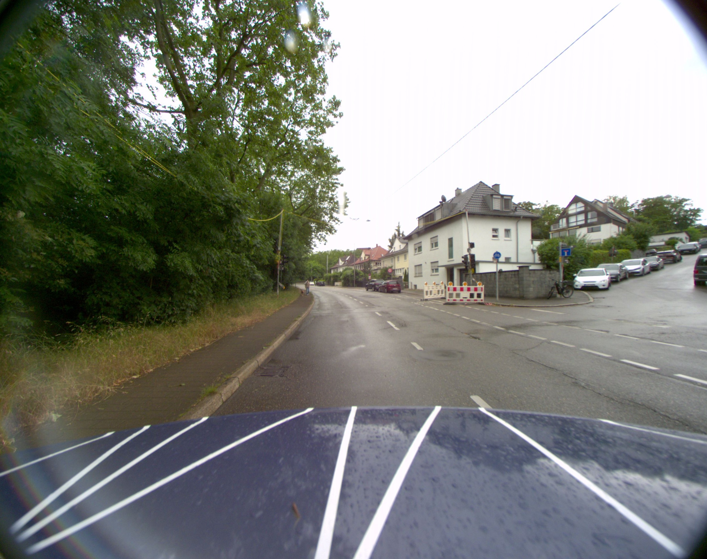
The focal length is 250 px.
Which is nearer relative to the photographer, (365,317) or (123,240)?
(123,240)

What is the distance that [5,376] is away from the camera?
3.56 m

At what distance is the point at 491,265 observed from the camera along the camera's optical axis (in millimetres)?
20583

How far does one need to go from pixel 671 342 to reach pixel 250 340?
10192mm

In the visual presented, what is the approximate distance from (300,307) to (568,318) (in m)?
12.4

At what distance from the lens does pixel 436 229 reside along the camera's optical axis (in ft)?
94.3

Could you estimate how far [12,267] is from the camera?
3727mm

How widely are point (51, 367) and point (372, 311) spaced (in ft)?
35.2

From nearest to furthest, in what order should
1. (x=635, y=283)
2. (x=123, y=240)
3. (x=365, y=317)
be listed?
1. (x=123, y=240)
2. (x=365, y=317)
3. (x=635, y=283)

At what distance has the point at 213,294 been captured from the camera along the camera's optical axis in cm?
1060

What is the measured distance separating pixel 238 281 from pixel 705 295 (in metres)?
23.7

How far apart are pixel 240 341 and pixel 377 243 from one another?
7329 centimetres

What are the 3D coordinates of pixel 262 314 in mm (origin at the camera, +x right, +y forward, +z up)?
(-3687, 9912, -1302)

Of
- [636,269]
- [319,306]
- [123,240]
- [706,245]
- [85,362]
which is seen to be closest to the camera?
[85,362]

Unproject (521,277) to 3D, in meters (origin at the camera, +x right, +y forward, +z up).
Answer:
(9.62, 14.36, 0.24)

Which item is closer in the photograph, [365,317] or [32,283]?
[32,283]

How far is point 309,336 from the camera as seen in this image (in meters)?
7.67

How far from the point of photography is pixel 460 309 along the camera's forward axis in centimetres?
1305

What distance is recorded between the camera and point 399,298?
69.0 feet

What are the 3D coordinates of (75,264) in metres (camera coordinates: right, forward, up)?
(-4.23, 3.75, 0.27)

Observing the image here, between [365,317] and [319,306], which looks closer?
[365,317]

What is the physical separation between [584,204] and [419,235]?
4310cm

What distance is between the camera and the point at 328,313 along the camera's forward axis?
41.4 feet
